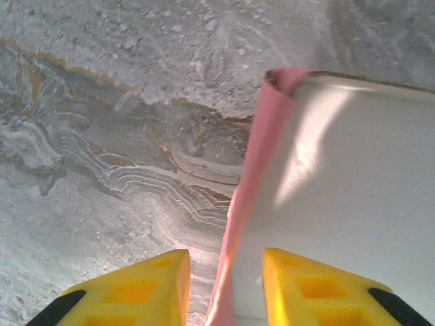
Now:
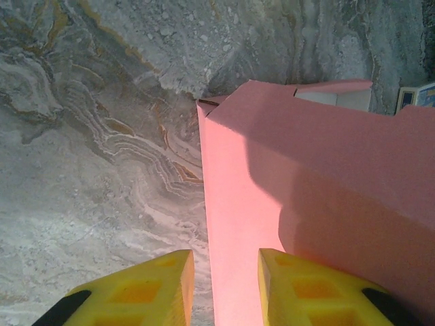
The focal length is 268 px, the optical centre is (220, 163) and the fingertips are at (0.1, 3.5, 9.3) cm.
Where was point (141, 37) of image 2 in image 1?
[106, 62]
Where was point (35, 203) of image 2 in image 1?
[68, 249]
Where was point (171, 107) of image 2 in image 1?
[166, 122]
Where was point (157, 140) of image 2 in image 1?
[162, 164]
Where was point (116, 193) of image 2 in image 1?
[137, 231]
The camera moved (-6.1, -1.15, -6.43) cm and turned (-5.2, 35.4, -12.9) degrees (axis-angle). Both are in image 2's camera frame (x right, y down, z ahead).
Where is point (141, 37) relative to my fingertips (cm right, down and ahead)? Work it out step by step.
Same point in image 1: (106, 62)
Lens distortion: small
With the camera's turn undone = (106, 62) rotated by (5.2, -35.4, 12.9) degrees = (-170, -123)
Parallax in x = -170 − 141 = -311 px
Pixels from centre = -170 − 220 = -390 px
Depth = (focal length × move right − pixels from centre × move ahead) ÷ parallax = (268 × (-6.1) − (-390) × (-6.43)) ÷ (-311) = (-1634.8 − 2507.7) ÷ (-311) = -4142.5 ÷ (-311) = 13.3 cm
Right of the camera = (x − centre x) × depth ÷ focal length = (141 − 220) × 13.3 ÷ 268 = -3.9 cm
Down from the camera = (y − centre y) × depth ÷ focal length = (37 − 163) × 13.3 ÷ 268 = -6.3 cm
Offset = (right, down, depth) − fingertips = (-3.9, -6.3, 13.3) − (0.1, 3.5, 9.3) = (-4.0, -9.8, 4.0) cm
Would closing now pinch that exact spot? no
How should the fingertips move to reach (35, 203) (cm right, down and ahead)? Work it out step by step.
Same point in image 1: (68, 249)
Lens distortion: small
With the camera's turn undone = (68, 249) rotated by (5.2, -35.4, 12.9) degrees = (-379, 195)
Parallax in x = -379 − 35 = -414 px
Pixels from centre = -379 − 220 = -599 px
Depth = (focal length × move right − pixels from centre × move ahead) ÷ parallax = (268 × (-6.1) − (-599) × (-6.43)) ÷ (-414) = (-1634.8 − 3851.57) ÷ (-414) = -5486.37 ÷ (-414) = 13.3 cm
Right of the camera ≈ -9.4 cm
Down from the camera ≈ 2.0 cm
Offset = (right, down, depth) − fingertips = (-9.4, 2.0, 13.3) − (0.1, 3.5, 9.3) = (-9.5, -1.5, 4.0) cm
Would closing now pinch that exact spot? no
